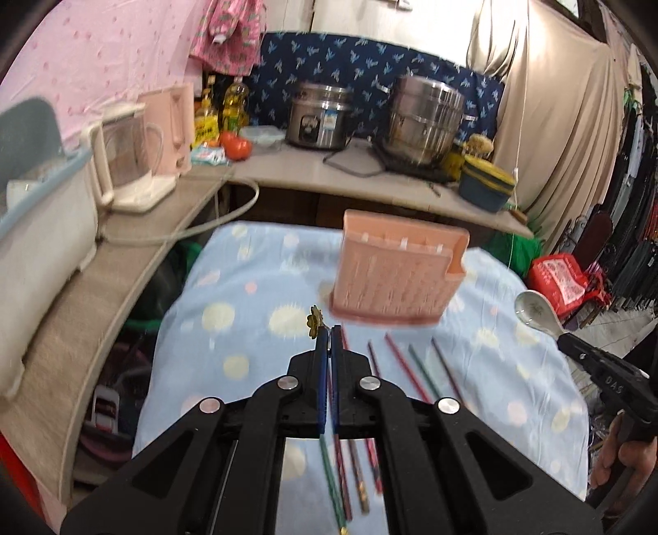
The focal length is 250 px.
Operator: Can you tell if the surface at (x=344, y=82) is closer to the camera than the pink utensil basket located at (x=397, y=274)? (Y/N)
Robot: N
Operator: How far do you reckon the surface at (x=480, y=89) is from the pink utensil basket located at (x=397, y=274)? Reply in plain English.
Robot: The real-world distance between the surface at (x=480, y=89) and the pink utensil basket located at (x=397, y=274) is approximately 118.3cm.
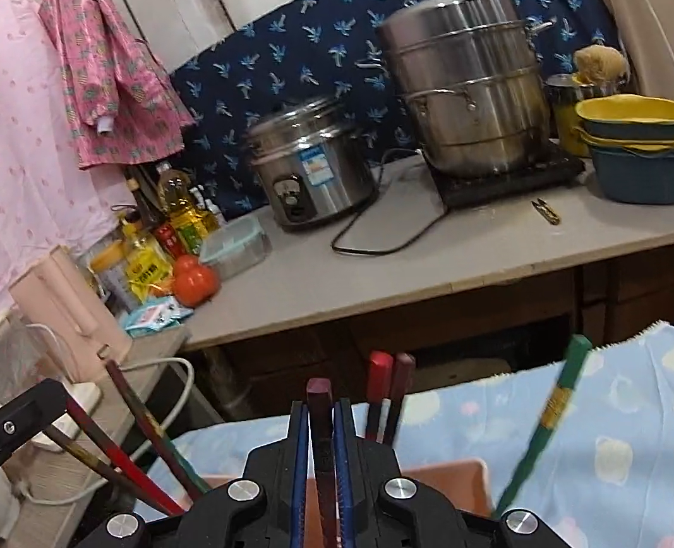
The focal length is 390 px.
Operator: Can you tell if the steel steamer pot located at (x=470, y=81) is closer to the camera than the green chopstick located at (x=553, y=410)? (Y/N)
Robot: N
Operator: How far do you reckon the green chopstick located at (x=553, y=410) is from the rice cooker located at (x=312, y=170)? Reply in plain English.
Robot: The real-world distance between the green chopstick located at (x=553, y=410) and the rice cooker located at (x=312, y=170) is approximately 70.3cm.
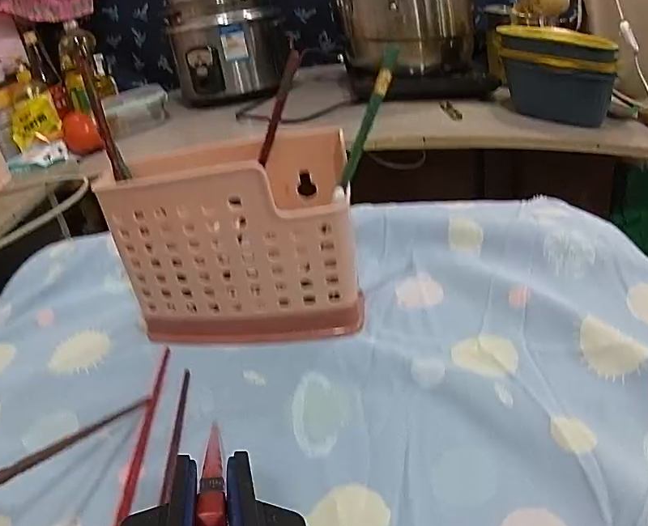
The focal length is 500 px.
Operator: Can you tell if the surface at (x=494, y=301) is closer to the camera than the rice cooker located at (x=223, y=44)? (Y/N)
Robot: Y
Operator: How far do you reckon the surface at (x=472, y=125) is from the basket located at (x=235, y=250)? Reply in plain English.
Robot: The real-world distance between the surface at (x=472, y=125) and the basket located at (x=235, y=250) is approximately 54.0cm.
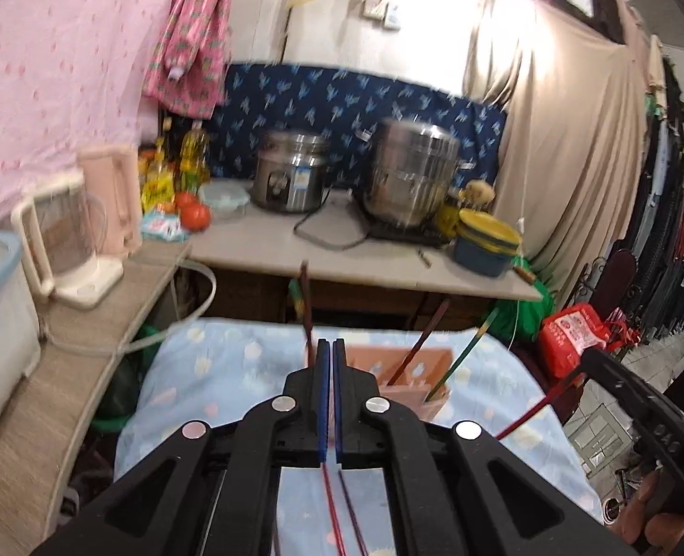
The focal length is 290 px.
Operator: Can you tell if the surface at (x=83, y=216) is closer to the camera than the surface at (x=186, y=231)? (Y/N)
Robot: Y
Operator: How far do you reckon the surface at (x=455, y=284) is from the cloth-covered desk located at (x=235, y=366)? Reply in plain English.
Robot: The real-world distance between the surface at (x=455, y=284) and the cloth-covered desk located at (x=235, y=366) is approximately 59.4cm.
